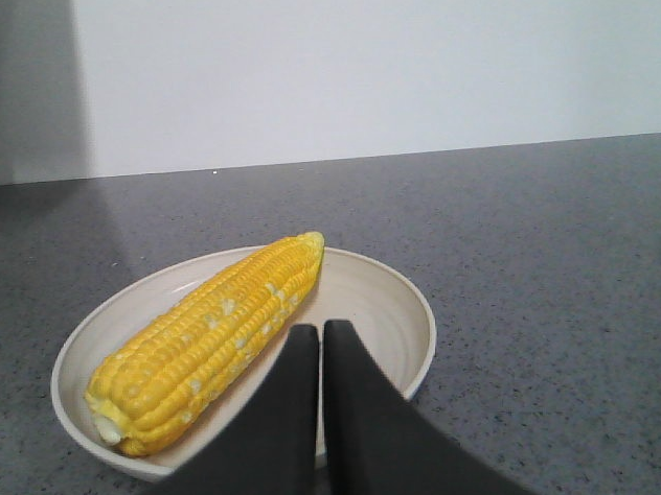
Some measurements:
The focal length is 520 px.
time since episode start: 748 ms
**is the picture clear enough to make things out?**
yes, the main items are easy to make out and the lighting is fairly even.

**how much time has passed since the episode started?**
748 ms have passed since the episode started.

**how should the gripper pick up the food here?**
close gently across its narrow width near the middle so it doesn't roll or get squashed.

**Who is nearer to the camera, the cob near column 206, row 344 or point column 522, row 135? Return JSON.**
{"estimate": "cob near column 206, row 344"}

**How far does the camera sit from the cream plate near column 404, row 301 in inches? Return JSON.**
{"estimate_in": 11.8}

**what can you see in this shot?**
corn cob, pale plate, dark speckled surface, dark gripper

